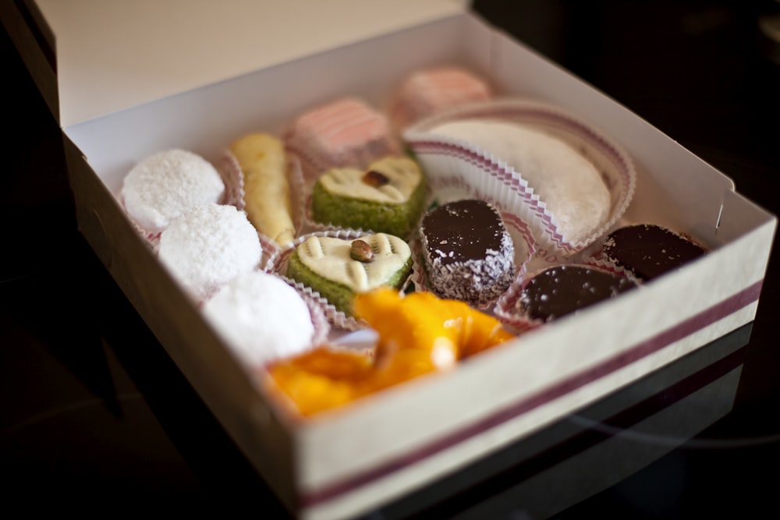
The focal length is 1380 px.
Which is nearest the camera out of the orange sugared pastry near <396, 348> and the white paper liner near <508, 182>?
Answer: the orange sugared pastry
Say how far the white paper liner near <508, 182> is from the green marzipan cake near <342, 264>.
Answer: ~7.7 cm
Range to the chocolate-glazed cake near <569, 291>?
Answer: ~46.8 cm
